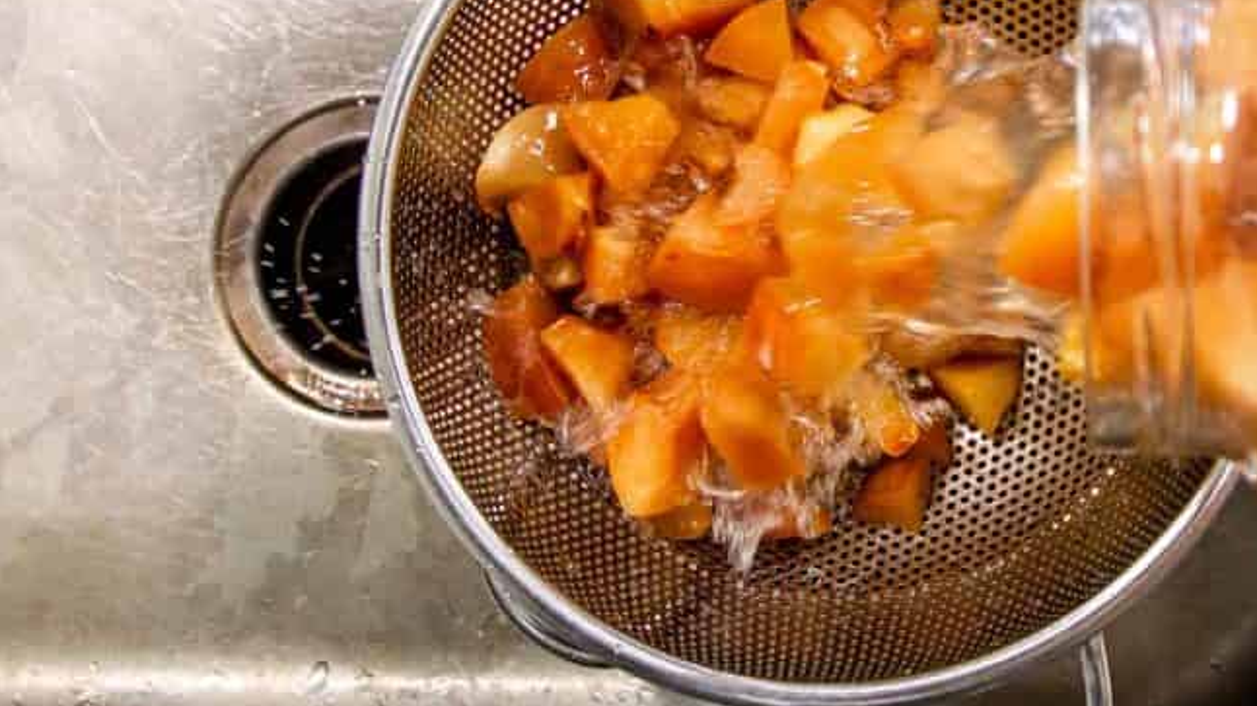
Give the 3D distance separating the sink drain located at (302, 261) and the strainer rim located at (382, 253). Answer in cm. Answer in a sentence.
distance from the sink drain located at (302, 261) to the strainer rim located at (382, 253) is roughly 16.5 centimetres
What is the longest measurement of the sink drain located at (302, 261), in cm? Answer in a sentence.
Lengthwise, the sink drain located at (302, 261) comes in at around 9.4 centimetres.
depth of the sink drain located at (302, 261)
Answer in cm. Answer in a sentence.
The estimated depth of the sink drain located at (302, 261) from the camera is 89.2 centimetres.
